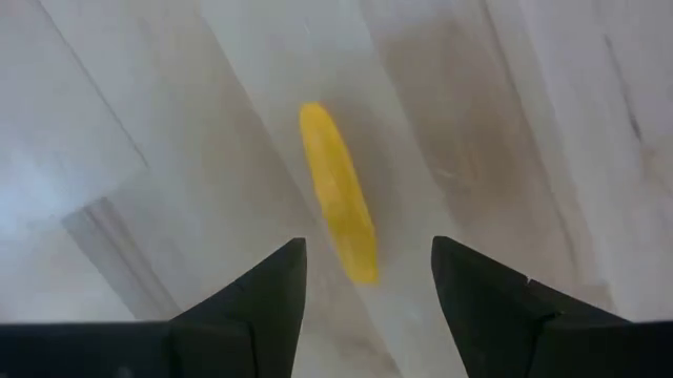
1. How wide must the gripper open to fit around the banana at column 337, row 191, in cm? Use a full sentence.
In reality, the banana at column 337, row 191 is 1.5 cm wide.
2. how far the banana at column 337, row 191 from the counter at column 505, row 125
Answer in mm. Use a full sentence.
The banana at column 337, row 191 and the counter at column 505, row 125 sit about 61 mm from each other.
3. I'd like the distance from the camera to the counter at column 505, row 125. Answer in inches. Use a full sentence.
The camera is separated from the counter at column 505, row 125 by 4.5 in.
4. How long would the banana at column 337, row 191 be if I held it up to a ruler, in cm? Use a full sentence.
Measured end to end, the banana at column 337, row 191 is approximately 6.7 cm.
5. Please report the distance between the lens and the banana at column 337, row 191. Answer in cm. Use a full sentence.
The banana at column 337, row 191 sits 11.2 cm from the camera.
